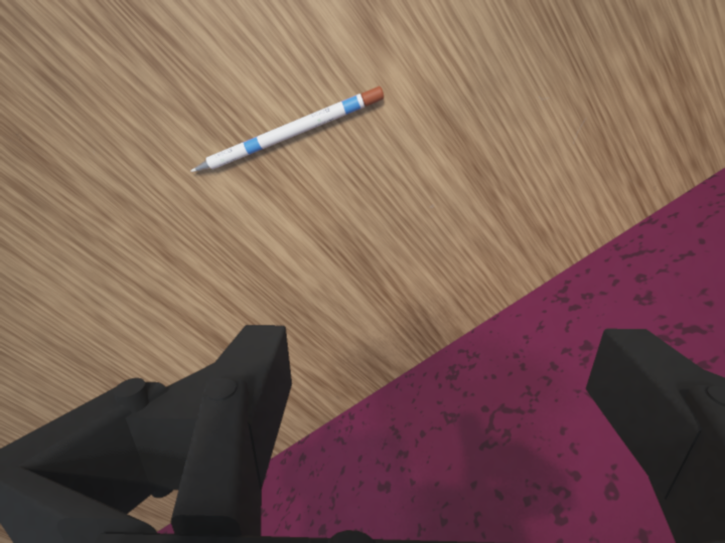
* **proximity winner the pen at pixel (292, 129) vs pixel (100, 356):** The pen at pixel (292, 129).
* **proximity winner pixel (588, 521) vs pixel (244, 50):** Pixel (588, 521).
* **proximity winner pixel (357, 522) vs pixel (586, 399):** Pixel (586, 399).
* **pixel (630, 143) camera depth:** 252mm.
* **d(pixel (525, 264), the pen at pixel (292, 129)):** 194mm.
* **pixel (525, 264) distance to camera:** 291mm.
